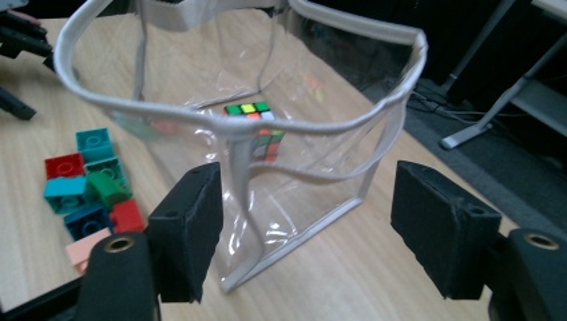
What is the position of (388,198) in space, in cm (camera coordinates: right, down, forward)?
(14.0, 5.1, 38.6)

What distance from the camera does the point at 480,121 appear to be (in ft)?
5.573

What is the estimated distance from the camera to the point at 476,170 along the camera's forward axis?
4.971ft

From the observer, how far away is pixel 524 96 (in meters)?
1.542

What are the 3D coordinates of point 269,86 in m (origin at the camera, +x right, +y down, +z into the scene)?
(-0.023, -0.125, 0.491)

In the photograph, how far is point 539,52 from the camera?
1561mm

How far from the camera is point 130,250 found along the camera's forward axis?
2.40 inches

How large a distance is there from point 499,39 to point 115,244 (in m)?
2.130

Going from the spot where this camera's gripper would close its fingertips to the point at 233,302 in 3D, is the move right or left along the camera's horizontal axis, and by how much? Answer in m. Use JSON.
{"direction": "left", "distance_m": 0.054}

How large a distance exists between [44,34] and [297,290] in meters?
0.438

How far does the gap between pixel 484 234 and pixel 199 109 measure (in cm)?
39.9

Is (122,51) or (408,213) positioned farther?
(122,51)

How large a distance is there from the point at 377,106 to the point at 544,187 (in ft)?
6.314

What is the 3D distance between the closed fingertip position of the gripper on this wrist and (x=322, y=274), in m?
0.217

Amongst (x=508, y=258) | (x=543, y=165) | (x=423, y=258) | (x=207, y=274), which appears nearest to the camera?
(x=508, y=258)

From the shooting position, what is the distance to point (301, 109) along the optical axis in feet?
1.545

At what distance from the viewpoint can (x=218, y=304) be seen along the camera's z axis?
0.847 feet

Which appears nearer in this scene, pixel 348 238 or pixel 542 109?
pixel 348 238

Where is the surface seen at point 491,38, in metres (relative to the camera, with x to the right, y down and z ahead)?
(1.198, -0.704, 1.662)

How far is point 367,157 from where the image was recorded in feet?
1.409

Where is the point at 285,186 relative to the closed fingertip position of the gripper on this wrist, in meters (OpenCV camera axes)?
(-0.006, 0.026, 0.249)

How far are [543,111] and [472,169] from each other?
1.527 feet

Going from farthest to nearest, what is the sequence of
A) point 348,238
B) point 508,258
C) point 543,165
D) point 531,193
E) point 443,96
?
point 443,96 → point 543,165 → point 531,193 → point 348,238 → point 508,258

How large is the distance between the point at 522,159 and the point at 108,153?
6.786 feet

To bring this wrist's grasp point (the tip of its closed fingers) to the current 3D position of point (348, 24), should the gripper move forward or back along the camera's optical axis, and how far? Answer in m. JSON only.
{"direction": "forward", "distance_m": 0.113}

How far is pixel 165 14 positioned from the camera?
0.790ft

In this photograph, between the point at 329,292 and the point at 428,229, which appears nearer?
the point at 428,229
